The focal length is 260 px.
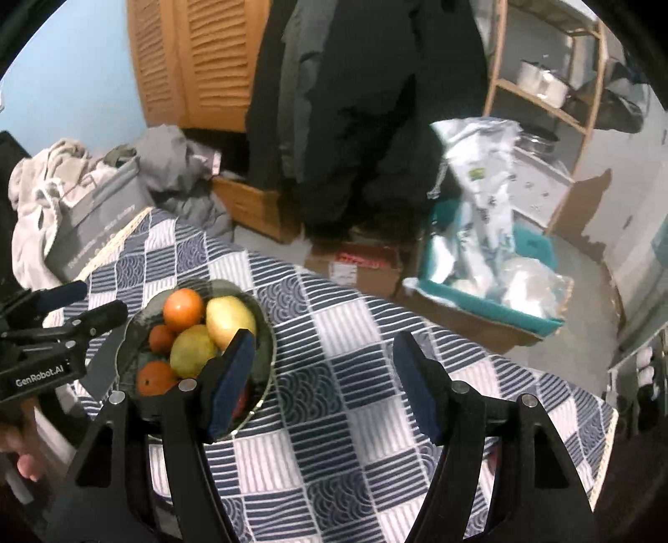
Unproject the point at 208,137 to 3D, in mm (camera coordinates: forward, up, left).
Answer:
(834, 516, 444)

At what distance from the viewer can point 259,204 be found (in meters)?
0.837

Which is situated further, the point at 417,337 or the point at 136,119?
the point at 136,119

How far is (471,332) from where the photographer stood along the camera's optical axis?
472 millimetres

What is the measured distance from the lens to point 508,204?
0.464 m

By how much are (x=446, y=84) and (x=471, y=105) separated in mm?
114

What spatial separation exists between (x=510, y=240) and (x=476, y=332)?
232 millimetres

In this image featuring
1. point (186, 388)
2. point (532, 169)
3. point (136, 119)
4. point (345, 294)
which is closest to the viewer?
point (186, 388)

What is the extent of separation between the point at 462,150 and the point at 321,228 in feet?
1.807

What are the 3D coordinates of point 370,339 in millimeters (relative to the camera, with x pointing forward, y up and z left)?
(325, -90, -62)

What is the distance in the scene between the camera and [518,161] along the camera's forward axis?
44.6cm

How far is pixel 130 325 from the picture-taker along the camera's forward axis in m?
0.319

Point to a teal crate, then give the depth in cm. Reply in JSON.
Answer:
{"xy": [493, 304], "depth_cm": 39.4}

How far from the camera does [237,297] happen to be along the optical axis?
1.138 ft

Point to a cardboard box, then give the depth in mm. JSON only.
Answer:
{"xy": [355, 267], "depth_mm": 706}

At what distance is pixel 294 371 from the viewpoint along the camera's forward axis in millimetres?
307

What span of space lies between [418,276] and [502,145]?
331 mm

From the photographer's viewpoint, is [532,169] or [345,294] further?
[532,169]

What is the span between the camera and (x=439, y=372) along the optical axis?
0.081 meters

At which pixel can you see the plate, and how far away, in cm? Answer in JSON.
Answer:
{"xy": [267, 334], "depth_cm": 30.4}
